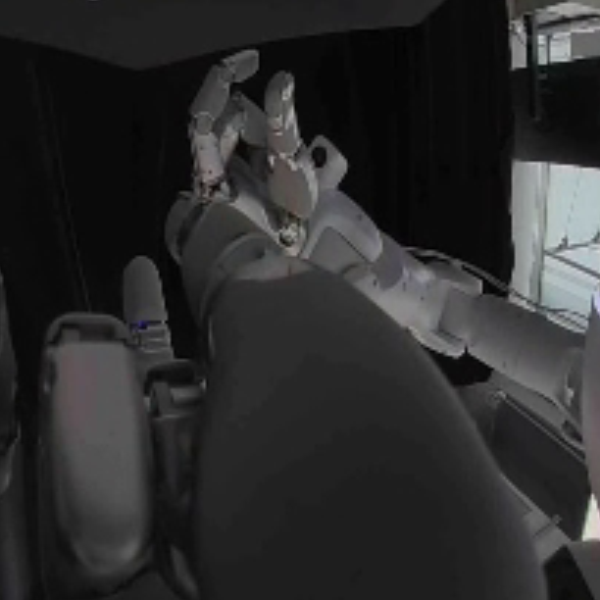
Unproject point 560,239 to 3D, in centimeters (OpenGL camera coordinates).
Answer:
(203.0, 38.5, -274.1)

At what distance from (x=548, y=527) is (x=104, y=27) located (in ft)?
10.823

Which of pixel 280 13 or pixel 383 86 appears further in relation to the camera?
pixel 383 86

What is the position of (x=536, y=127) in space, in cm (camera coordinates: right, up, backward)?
(98.0, 56.1, -143.2)

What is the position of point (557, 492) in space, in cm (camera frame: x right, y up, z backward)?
(190.4, -107.4, -244.3)

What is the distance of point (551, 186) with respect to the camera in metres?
2.751

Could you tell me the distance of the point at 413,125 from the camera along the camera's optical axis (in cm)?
143.1

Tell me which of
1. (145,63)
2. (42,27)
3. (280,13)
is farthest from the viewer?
(145,63)

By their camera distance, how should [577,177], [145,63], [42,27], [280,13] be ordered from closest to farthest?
[42,27] → [280,13] → [145,63] → [577,177]

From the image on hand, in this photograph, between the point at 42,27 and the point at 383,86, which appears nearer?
the point at 42,27

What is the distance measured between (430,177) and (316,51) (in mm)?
587

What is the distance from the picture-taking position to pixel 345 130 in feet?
4.421

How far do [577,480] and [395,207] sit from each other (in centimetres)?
216.5

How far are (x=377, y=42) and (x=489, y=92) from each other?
18.41 inches

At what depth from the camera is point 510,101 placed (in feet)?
4.633

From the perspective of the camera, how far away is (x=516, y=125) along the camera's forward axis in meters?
1.507

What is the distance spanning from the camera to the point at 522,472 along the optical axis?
2.701 m

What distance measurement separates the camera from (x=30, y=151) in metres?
0.673

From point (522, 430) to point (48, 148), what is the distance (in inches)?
124.46

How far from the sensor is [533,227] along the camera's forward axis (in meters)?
2.845

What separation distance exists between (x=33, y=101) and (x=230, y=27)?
43.9cm

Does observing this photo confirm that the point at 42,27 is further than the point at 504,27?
No

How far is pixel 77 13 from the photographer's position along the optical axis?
1.244 ft
